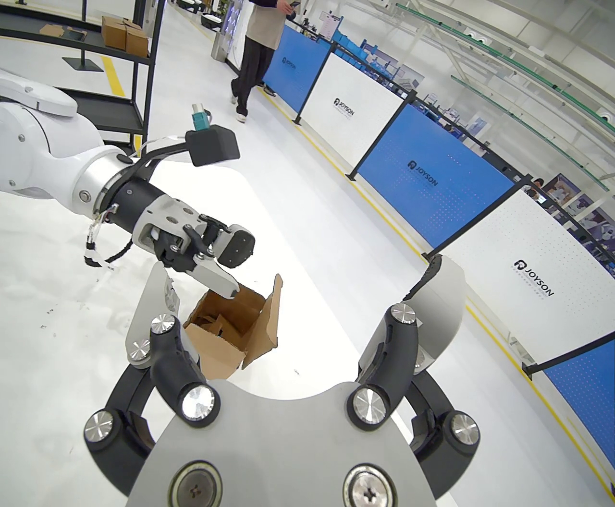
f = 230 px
Comparing the spot at pixel (x=378, y=358) with the spot at pixel (x=473, y=488), the nearer to the camera is the spot at pixel (x=378, y=358).
Between the spot at pixel (x=530, y=273) and the spot at pixel (x=278, y=106), the one that comes first in depth is the spot at pixel (x=530, y=273).
The distance between the camera and the spot at pixel (x=80, y=197) comes out to 0.22 m.
The spot at pixel (x=470, y=257) lies at roughly 2.30 m from the camera.
The z-distance from the camera to the spot at pixel (x=311, y=126) is 3.09 m.
